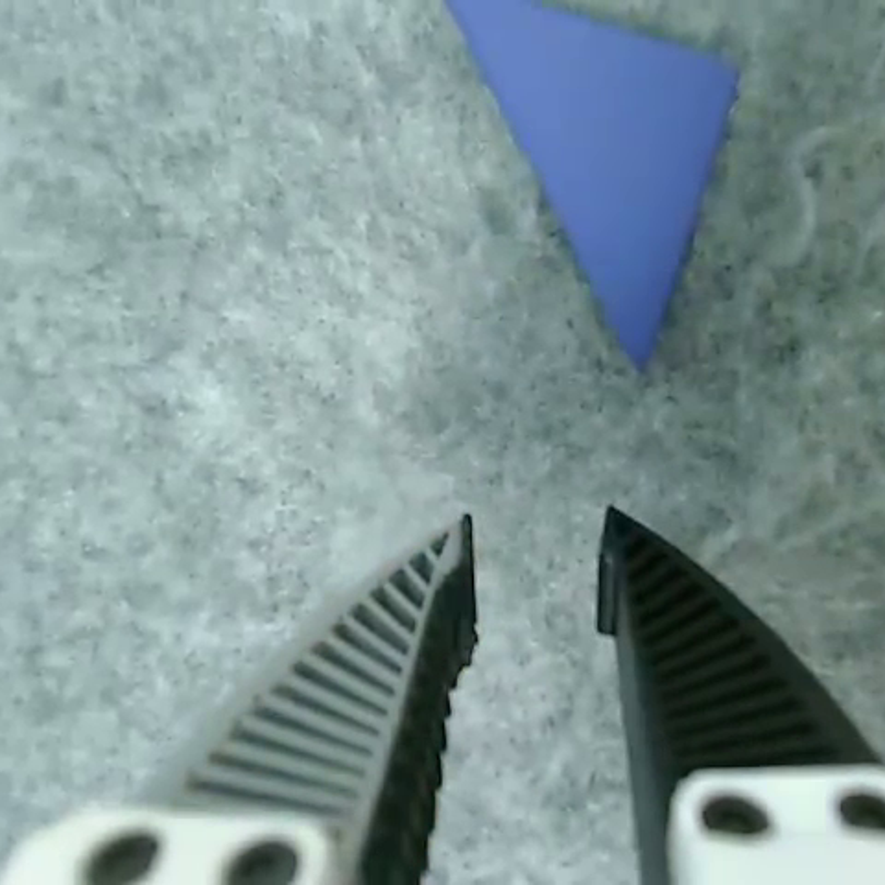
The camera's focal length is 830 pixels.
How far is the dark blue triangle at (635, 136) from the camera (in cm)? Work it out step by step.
True span: about 3.1 cm
Opposite edges: (542, 184), (737, 86)
Apparent span = sqrt((737 - 542)^2 + (184 - 86)^2) = 218 px
Depth = focal length * true span / apparent span = 830 * 3.1 / 218 = 11.8 cm
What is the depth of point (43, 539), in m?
0.141
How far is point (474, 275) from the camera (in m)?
0.132
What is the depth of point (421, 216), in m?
0.131
